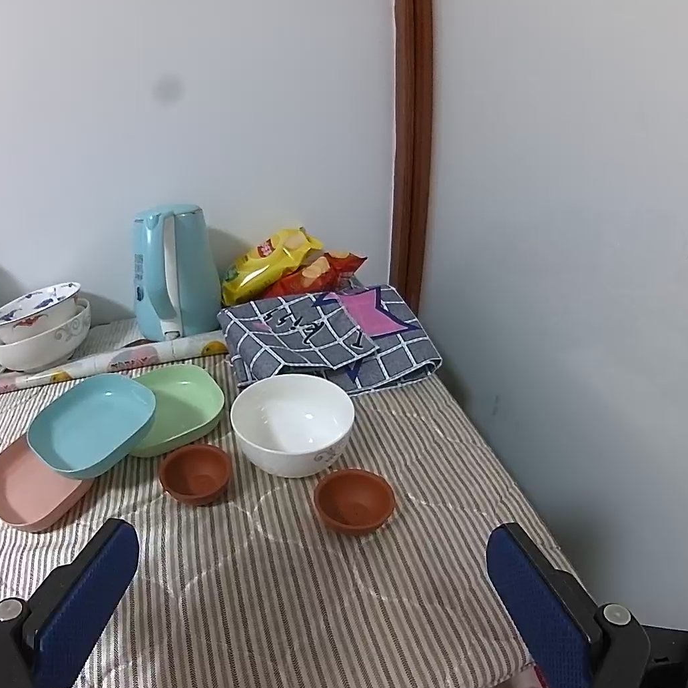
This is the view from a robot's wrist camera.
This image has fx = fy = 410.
If the centre marker had to be moved to sit on the green plate at x=188, y=395, should the marker go left or right?
Answer: left
With x increasing rightward, is the step dx from the image centre to the green plate at x=188, y=395 positive?
Answer: no
